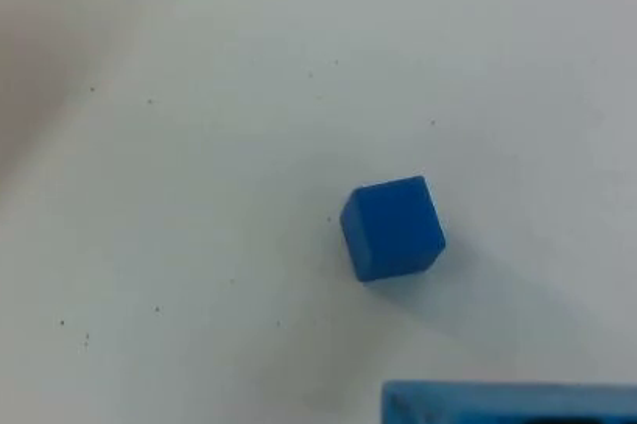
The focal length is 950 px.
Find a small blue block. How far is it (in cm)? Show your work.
Pixel: (391, 231)
Edges: (383, 183), (401, 274)
Size in pixels = √((401 − 383)² + (274 − 183)²) = 93 px
True size ≈ 3.7 cm
Distance = focal length × true size ÷ size in pixels = 950 × 3.7 ÷ 93 = 37.8 cm
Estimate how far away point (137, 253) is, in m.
0.38
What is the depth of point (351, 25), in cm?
41.8
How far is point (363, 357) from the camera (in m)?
0.37
